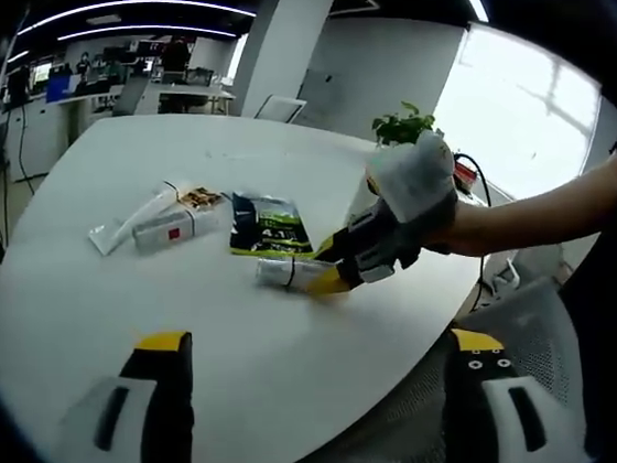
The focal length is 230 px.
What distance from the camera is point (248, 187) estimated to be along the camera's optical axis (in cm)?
44.4

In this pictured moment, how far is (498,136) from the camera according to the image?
63.94 inches

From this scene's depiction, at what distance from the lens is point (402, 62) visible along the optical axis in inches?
85.68

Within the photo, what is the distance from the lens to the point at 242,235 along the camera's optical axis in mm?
322

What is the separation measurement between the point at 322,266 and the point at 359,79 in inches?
129.81

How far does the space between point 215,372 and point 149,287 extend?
0.386 ft

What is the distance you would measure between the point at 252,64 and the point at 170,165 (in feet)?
8.635

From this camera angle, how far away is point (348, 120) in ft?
9.707

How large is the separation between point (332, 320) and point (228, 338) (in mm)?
116

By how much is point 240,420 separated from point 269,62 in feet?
10.198

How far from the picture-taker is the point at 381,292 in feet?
1.015

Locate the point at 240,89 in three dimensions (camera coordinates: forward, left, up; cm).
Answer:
(250.3, 89.2, 180.9)

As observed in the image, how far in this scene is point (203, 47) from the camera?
410.9 cm

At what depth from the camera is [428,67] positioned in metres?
1.971

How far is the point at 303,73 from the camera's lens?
8.619 ft

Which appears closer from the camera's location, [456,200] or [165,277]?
[456,200]

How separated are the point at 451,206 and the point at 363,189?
18.9 centimetres

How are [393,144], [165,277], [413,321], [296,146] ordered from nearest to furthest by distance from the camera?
1. [165,277]
2. [413,321]
3. [296,146]
4. [393,144]

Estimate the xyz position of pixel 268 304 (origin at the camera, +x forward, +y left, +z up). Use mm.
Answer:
(244, 45, -80)

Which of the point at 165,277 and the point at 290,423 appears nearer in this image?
the point at 290,423

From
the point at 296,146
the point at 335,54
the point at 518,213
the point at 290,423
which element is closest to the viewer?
the point at 290,423

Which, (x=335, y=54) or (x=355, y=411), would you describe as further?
(x=335, y=54)

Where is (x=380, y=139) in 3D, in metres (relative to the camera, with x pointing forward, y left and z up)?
(1.114, -0.375, 0.484)
